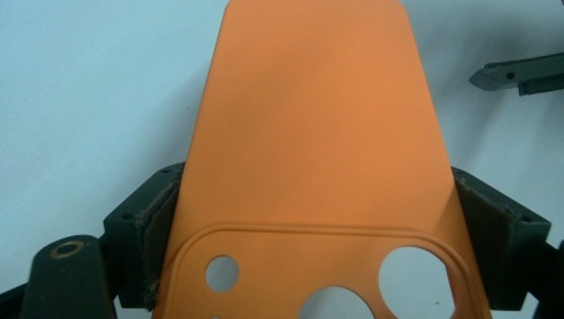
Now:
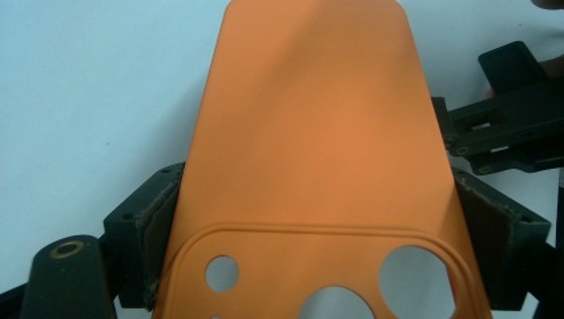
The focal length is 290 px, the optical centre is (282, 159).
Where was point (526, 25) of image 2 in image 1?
out of view
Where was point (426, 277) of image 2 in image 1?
hidden
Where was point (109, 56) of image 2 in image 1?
[191, 27]
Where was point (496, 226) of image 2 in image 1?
on the gripper
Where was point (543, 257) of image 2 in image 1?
on the gripper
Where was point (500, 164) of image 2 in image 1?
moved
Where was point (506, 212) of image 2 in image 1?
on the gripper
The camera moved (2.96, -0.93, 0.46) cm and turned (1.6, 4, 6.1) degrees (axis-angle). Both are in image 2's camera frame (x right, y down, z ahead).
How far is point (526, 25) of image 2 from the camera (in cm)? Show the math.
Same point in image 1: out of view, so can't triangulate
Estimated depth ≈ 25.2 cm
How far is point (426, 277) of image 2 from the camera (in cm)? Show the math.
Same point in image 1: hidden, so can't triangulate
Estimated depth ≈ 15.4 cm
